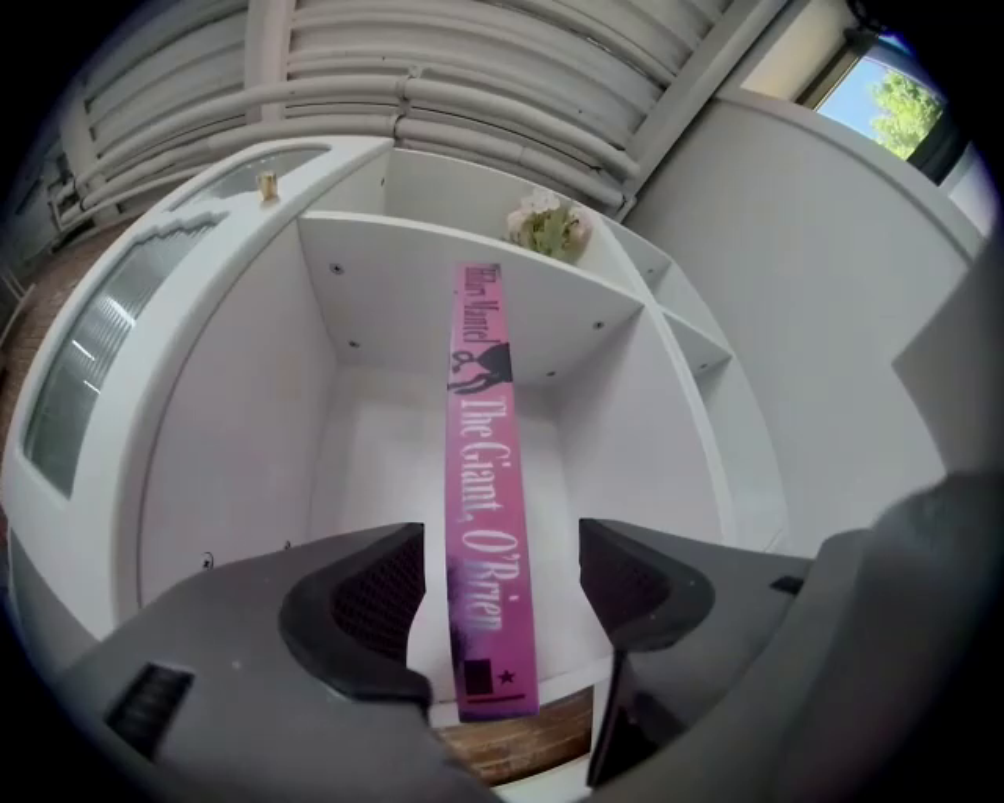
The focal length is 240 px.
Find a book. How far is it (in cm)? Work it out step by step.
Location: (485, 469)
Edges: (445, 494), (523, 488)
Span in the image = √((523 − 445)² + (494 − 488)²) = 78 px
Physical span ≈ 2.7 cm
Distance from the camera = focal length × physical span ÷ span in the image = 240 × 2.7 ÷ 78 = 8.3 cm
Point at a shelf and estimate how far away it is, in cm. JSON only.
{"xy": [377, 245], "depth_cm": 20.1}
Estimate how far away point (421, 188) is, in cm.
37.6
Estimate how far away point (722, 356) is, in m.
0.38
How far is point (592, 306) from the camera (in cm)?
28.9
